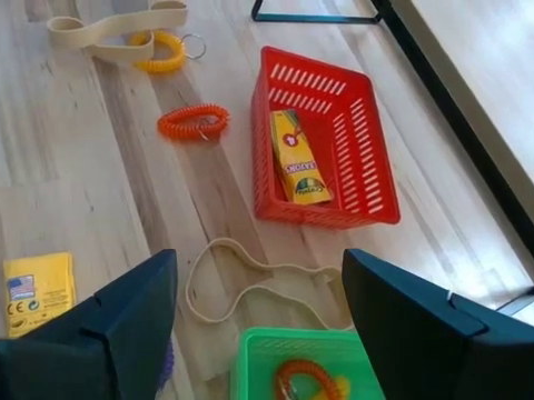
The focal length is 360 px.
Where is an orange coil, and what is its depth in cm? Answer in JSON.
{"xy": [175, 128], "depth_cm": 30.4}
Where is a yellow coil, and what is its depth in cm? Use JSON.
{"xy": [155, 66], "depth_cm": 32.7}
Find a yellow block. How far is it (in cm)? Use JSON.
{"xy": [39, 276], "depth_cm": 21.7}
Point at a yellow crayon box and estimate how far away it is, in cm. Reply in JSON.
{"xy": [304, 183], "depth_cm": 31.0}
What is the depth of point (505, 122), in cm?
22.0
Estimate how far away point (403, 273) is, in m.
0.086
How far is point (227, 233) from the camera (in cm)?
28.9
